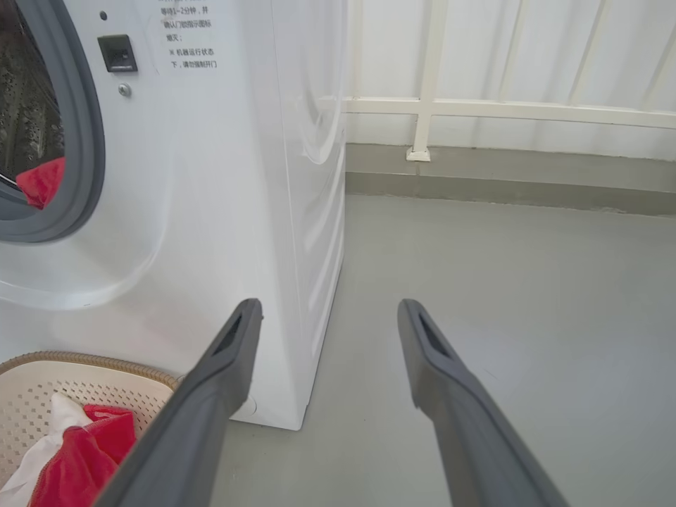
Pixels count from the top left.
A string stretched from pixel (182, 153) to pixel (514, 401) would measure 583 millimetres.
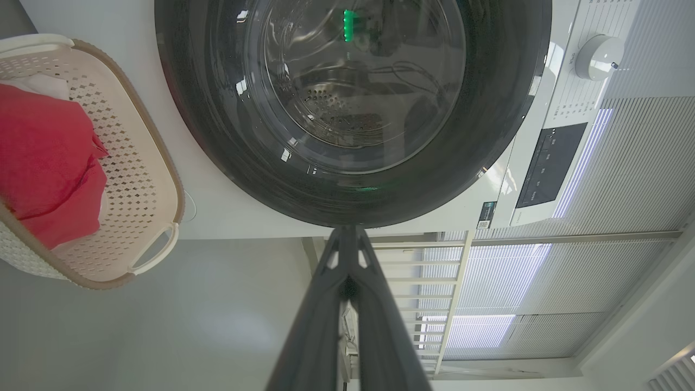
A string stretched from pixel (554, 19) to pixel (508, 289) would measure 2255 millimetres.
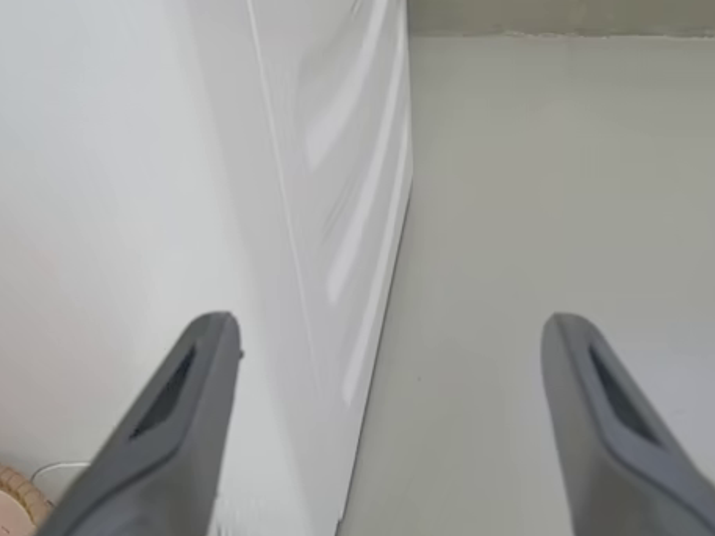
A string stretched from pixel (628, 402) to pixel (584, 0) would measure 1029 millimetres.
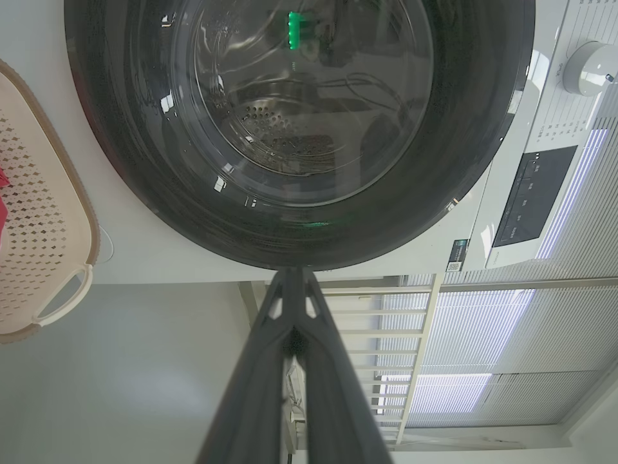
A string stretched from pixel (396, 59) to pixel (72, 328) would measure 723 millimetres.
